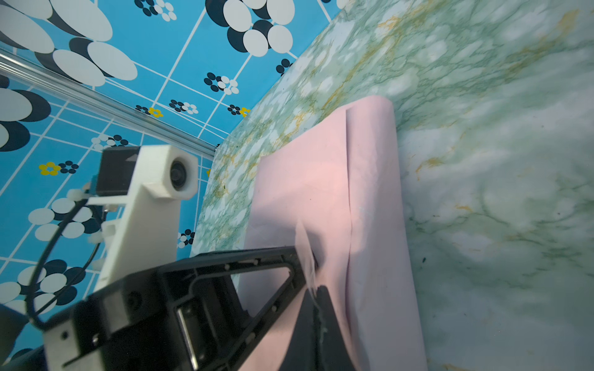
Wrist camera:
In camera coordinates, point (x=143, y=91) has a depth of 570 mm.
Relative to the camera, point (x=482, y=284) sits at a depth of 128 mm.
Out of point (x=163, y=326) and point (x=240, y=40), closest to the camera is point (x=163, y=326).
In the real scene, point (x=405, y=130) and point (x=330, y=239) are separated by 133 mm, point to point.
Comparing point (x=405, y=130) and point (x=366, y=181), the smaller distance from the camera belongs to point (x=366, y=181).
